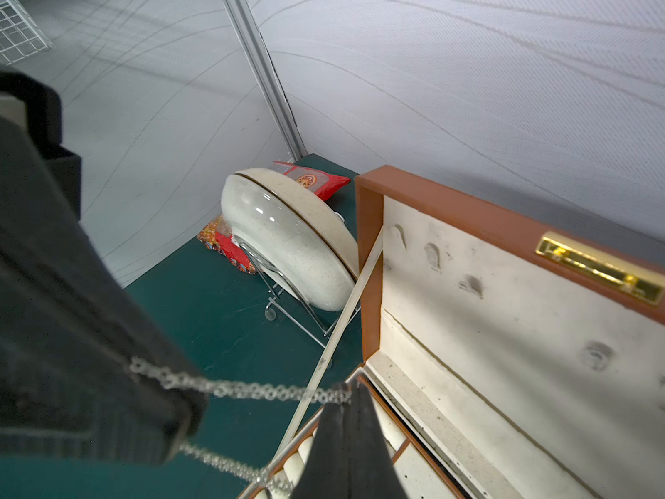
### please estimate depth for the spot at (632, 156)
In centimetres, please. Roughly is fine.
24

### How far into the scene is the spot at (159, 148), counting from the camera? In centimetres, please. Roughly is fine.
54

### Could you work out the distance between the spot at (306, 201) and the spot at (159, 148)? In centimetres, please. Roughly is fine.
46

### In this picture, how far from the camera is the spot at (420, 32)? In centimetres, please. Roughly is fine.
30

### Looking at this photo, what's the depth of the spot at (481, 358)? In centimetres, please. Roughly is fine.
17

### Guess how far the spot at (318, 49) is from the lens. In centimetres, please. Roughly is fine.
44

